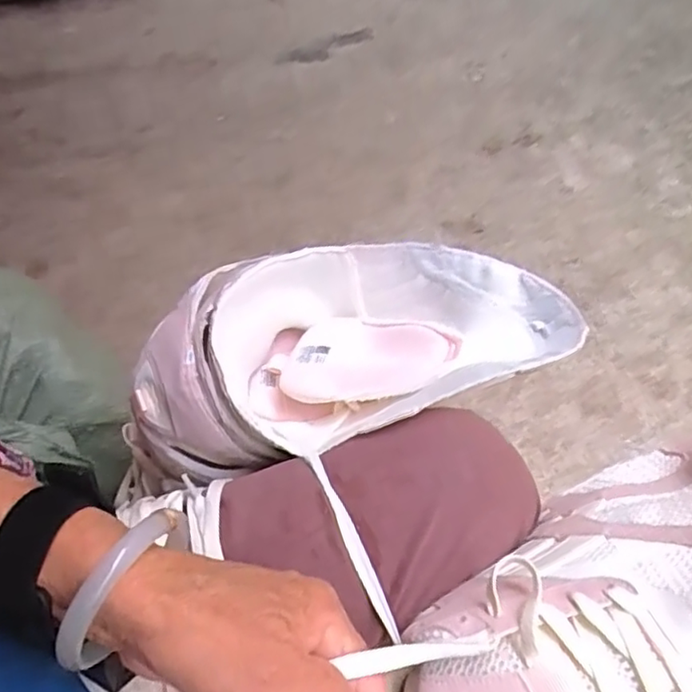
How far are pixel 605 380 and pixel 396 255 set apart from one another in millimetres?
495

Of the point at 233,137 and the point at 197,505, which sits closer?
the point at 197,505

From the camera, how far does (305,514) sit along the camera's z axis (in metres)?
0.327

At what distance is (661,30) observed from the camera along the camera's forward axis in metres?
1.250

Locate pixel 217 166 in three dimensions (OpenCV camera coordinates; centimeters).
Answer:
(-22.3, -31.2, 107.2)

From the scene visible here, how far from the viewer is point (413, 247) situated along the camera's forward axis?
438mm

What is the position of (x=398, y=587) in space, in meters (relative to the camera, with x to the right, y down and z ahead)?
(0.026, 0.122, 0.312)

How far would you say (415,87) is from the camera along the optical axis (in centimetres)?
116.5

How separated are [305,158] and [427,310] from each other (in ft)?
2.331

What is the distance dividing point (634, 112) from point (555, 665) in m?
1.100

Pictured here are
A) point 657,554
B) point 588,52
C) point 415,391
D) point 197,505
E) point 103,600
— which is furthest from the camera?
point 588,52

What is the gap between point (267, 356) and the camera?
47.1 cm

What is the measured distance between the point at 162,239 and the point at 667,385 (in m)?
0.772

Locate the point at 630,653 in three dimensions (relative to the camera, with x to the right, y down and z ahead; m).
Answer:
(0.121, 0.131, 0.263)

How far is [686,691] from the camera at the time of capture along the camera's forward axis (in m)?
0.254

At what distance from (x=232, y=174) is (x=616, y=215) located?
642mm

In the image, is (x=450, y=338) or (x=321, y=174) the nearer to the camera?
(x=450, y=338)

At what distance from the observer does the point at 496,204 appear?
1008 millimetres

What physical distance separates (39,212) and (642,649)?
1.080 meters

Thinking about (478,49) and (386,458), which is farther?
(478,49)

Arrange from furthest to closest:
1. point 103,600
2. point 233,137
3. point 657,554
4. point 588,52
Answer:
point 588,52 → point 233,137 → point 657,554 → point 103,600

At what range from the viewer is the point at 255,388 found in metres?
0.466

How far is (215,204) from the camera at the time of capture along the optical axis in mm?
1057
